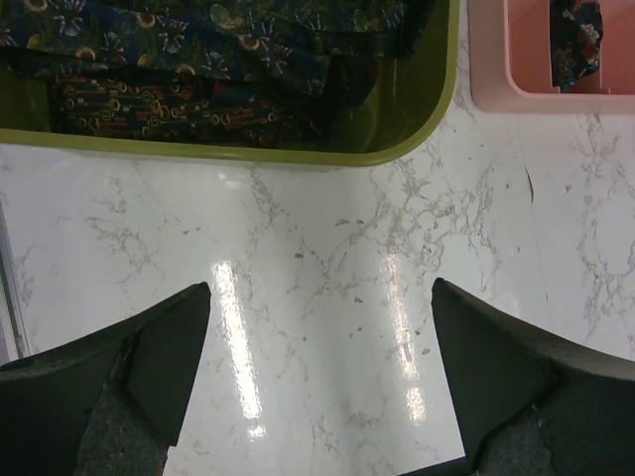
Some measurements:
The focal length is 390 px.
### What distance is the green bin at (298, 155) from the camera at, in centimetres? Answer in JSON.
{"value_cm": 27.0}

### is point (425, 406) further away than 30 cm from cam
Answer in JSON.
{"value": true}

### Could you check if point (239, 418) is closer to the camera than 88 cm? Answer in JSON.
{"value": true}

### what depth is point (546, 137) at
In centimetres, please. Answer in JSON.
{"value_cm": 48.3}

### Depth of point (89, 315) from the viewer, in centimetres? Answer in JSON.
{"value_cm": 40.6}

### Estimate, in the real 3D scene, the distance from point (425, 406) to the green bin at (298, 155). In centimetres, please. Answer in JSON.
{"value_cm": 35.1}

